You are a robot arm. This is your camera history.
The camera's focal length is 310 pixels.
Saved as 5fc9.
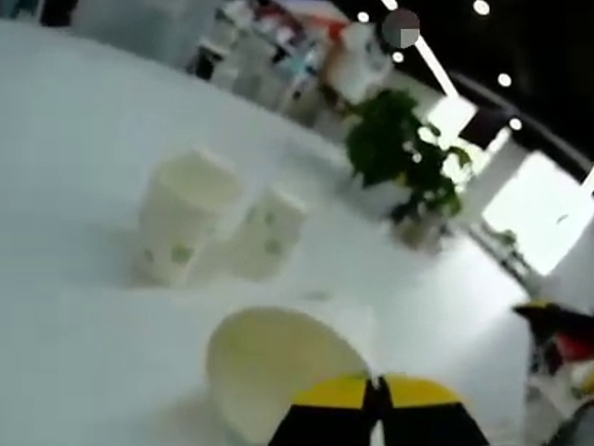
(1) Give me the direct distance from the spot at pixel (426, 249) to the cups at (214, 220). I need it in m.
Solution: 0.682m
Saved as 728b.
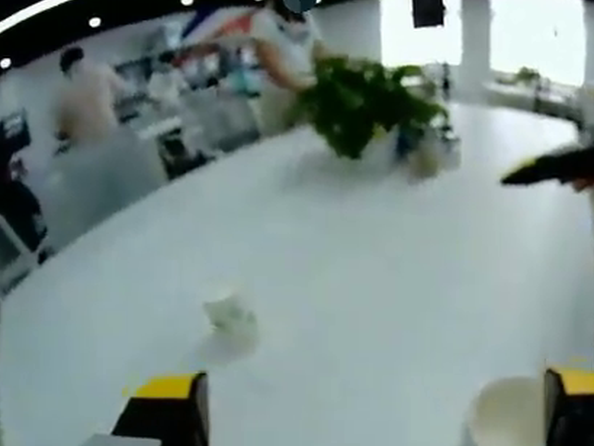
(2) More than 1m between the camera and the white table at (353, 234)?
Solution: no
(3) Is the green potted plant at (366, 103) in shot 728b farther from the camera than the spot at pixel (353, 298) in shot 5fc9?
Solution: yes
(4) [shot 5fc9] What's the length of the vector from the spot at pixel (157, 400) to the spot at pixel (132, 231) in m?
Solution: 0.157m
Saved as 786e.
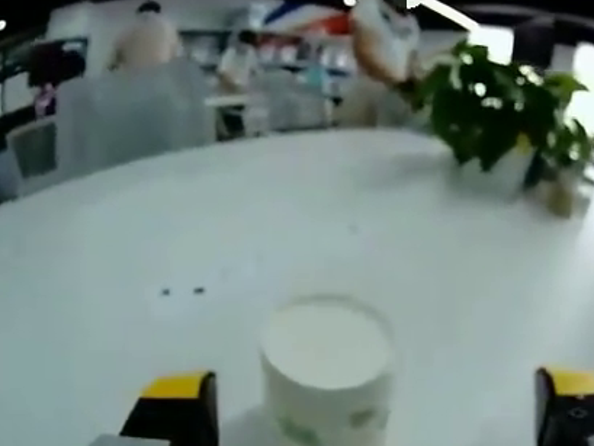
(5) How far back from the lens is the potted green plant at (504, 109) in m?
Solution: 0.407m
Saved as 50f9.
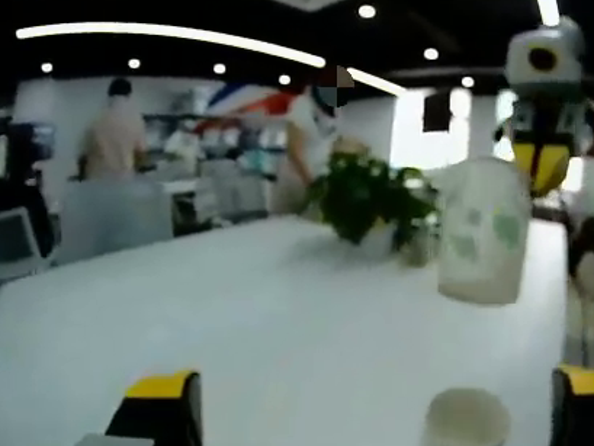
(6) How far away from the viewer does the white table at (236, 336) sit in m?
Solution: 0.502m
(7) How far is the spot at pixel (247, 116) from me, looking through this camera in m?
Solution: 5.237m
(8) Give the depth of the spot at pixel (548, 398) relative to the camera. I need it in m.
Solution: 0.264m
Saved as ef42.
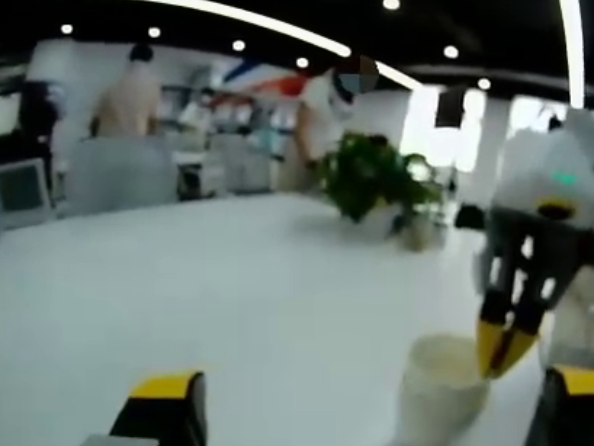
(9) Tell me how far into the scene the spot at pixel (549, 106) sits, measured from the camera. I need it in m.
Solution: 3.431m
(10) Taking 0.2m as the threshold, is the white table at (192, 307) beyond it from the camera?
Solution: yes
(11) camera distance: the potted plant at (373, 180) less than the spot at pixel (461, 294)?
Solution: no
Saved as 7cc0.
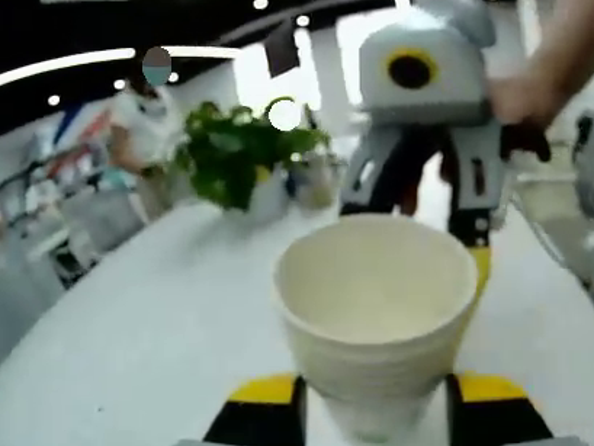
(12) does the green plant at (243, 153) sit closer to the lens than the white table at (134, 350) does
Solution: no
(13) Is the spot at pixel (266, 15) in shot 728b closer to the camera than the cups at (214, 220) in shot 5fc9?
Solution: no
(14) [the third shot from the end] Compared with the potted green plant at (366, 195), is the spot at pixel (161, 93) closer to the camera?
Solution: no
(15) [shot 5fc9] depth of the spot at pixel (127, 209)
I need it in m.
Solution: 0.275m
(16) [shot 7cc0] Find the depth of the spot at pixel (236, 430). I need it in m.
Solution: 0.071m
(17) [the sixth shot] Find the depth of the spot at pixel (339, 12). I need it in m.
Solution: 4.205m
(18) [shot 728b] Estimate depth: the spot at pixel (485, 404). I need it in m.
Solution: 0.151m
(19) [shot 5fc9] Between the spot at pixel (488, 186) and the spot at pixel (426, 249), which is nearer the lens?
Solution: the spot at pixel (426, 249)
